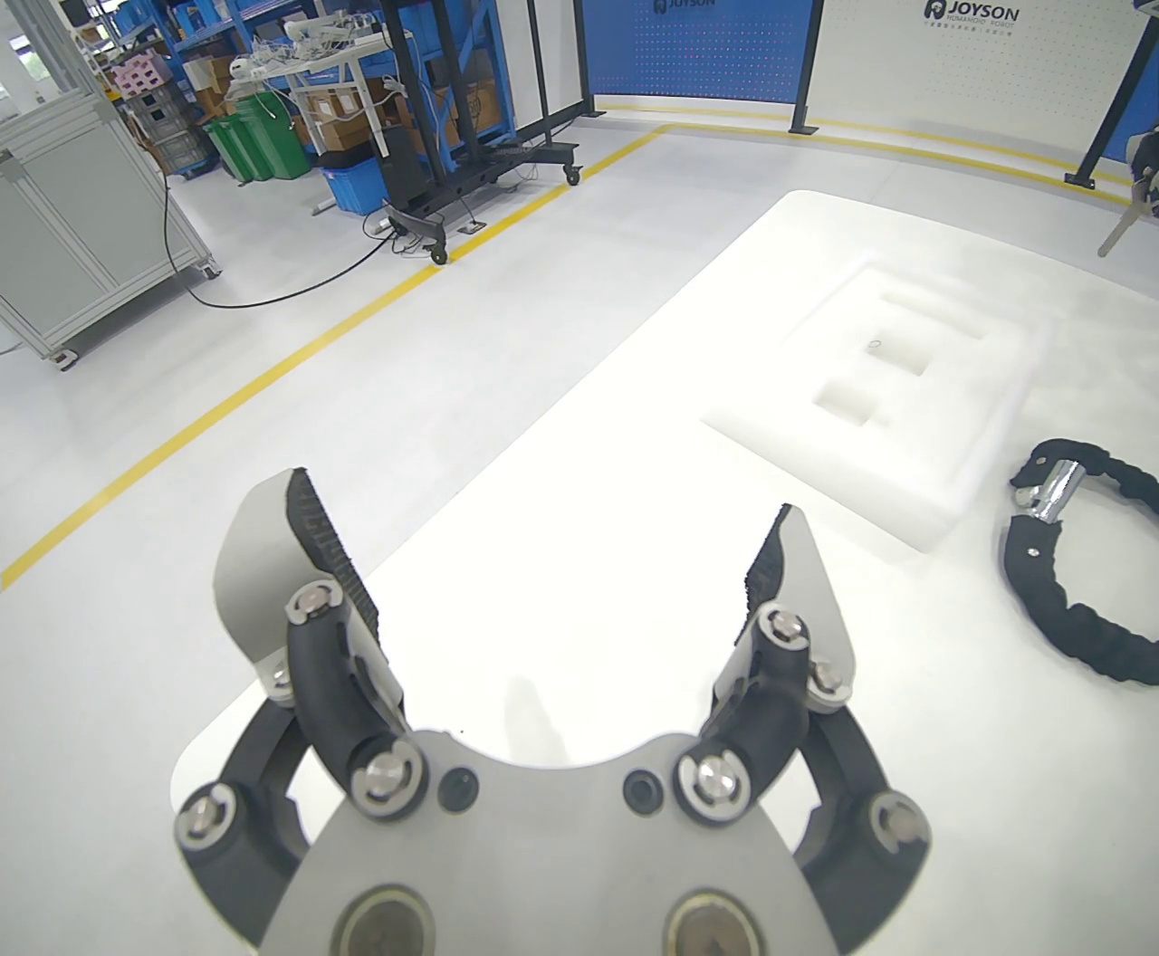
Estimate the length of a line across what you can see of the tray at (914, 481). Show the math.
True size: about 19.1 cm
Opposite edges: (795, 322), (1002, 445)
Size in pixels = sqrt((1002 - 795)^2 + (445 - 322)^2) = 241 px
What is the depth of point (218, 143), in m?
3.37
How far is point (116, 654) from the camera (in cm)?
101.2
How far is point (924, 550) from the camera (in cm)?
30.0
